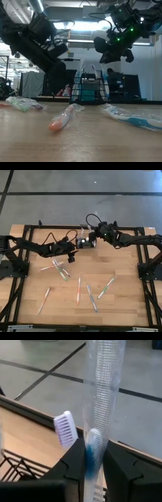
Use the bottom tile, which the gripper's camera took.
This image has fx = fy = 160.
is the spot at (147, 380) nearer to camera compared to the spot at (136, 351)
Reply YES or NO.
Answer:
YES
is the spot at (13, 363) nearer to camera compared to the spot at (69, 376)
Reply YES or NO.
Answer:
NO
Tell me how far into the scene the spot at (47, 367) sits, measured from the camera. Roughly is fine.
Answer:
2.3 m
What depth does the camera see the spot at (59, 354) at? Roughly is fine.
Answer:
2.5 m
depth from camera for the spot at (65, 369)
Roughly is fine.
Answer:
2.2 m
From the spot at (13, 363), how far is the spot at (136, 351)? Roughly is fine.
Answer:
1.8 m
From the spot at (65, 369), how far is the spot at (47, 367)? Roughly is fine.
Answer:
0.3 m
